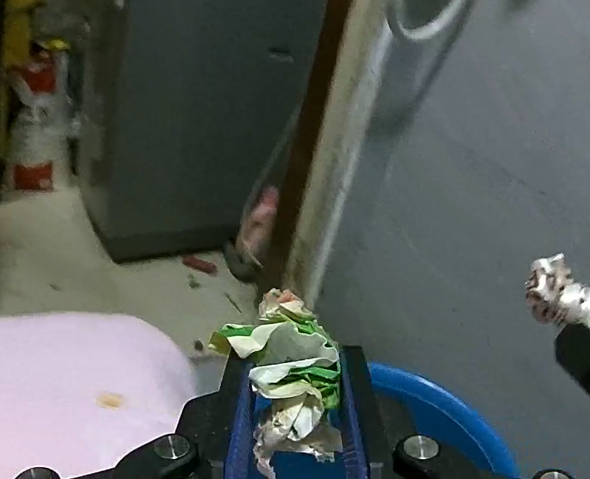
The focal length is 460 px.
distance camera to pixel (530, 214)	0.631 m.
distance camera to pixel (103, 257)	1.175 m.
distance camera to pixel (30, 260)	1.077 m.
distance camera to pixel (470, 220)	0.733 m.
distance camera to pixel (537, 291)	0.158 m.
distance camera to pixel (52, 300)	0.974 m.
